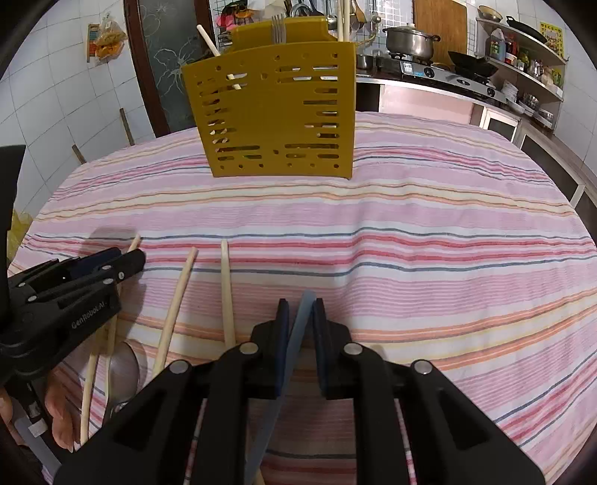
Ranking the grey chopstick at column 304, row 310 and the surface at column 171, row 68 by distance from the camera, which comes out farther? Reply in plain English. Between the surface at column 171, row 68 and the grey chopstick at column 304, row 310, the one that lies farther from the camera is the surface at column 171, row 68.
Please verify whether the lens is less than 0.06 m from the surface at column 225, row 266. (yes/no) No.
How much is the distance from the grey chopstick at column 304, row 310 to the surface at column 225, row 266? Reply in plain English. Measured point to point, the grey chopstick at column 304, row 310 and the surface at column 225, row 266 are 0.062 m apart.
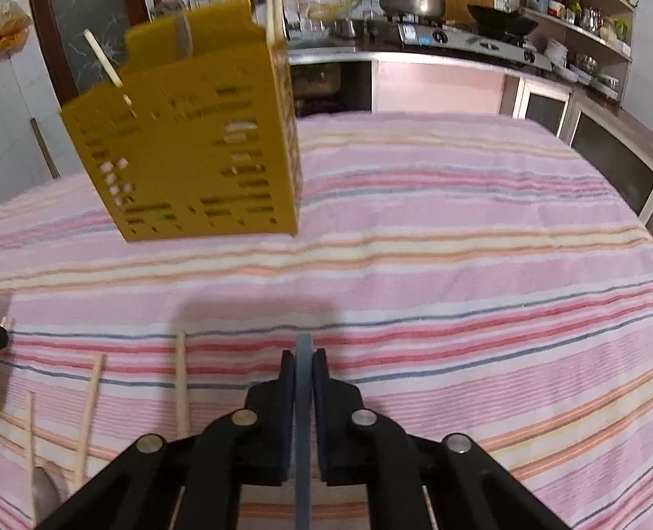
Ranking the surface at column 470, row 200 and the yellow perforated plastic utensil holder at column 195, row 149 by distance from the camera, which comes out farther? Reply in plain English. Between the yellow perforated plastic utensil holder at column 195, row 149 and the surface at column 470, row 200, the one that lies farther from the camera is the surface at column 470, row 200.
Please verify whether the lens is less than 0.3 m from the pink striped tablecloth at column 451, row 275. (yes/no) Yes.
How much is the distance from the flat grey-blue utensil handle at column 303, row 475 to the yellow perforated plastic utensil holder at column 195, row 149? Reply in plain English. Measured point to point, the flat grey-blue utensil handle at column 303, row 475 and the yellow perforated plastic utensil holder at column 195, row 149 are 0.179 m apart.
